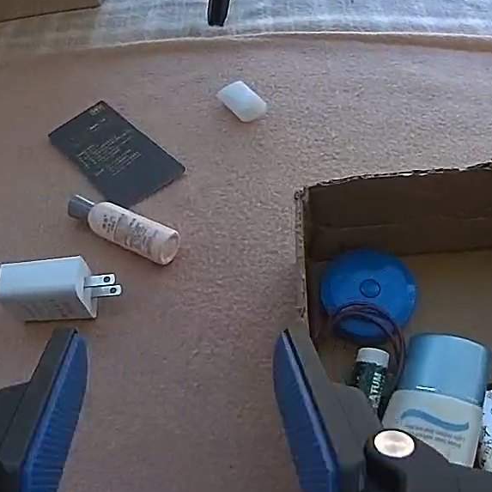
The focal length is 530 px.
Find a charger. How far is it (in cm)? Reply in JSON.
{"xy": [34, 289], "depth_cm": 26.2}
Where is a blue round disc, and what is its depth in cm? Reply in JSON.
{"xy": [373, 277], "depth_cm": 24.8}
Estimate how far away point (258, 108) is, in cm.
34.5
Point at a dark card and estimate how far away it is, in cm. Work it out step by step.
Location: (115, 157)
Endpoints: (88, 179), (140, 131)
Apparent size = √((140 − 88)² + (179 − 131)²) = 71 px
True size ≈ 4.8 cm
Depth = focal length × true size ÷ apparent size = 530 × 4.8 ÷ 71 = 35.8 cm
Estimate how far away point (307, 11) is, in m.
0.416
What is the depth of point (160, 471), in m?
0.231
